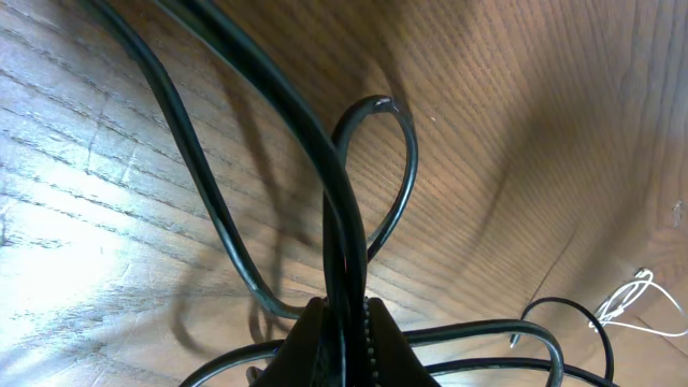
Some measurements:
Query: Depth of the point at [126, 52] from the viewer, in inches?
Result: Roughly 3 inches from the viewpoint.
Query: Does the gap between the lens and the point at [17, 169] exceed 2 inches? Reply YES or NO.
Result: YES
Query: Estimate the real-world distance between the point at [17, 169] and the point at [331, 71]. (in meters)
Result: roughly 0.09 meters
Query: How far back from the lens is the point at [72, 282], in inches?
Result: Approximately 4 inches.
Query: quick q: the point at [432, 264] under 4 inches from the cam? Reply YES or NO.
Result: NO
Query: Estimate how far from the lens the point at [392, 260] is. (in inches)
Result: It's roughly 7 inches from the lens.
